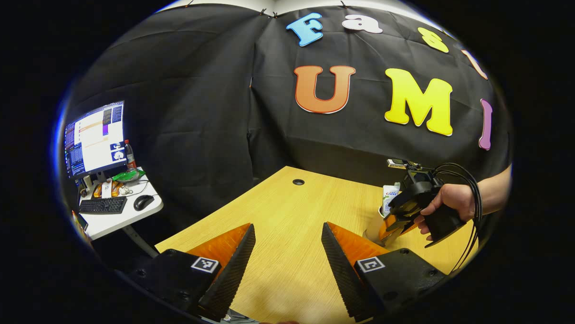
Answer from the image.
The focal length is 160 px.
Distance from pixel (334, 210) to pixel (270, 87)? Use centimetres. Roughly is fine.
I get 80 cm.
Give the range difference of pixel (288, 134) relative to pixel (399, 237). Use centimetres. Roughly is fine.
The gap is 51 cm.
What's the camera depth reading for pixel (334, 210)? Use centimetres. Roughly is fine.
Pixel (334, 210) sits about 50 cm away.
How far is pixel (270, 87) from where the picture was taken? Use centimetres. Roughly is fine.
I'd estimate 80 cm.
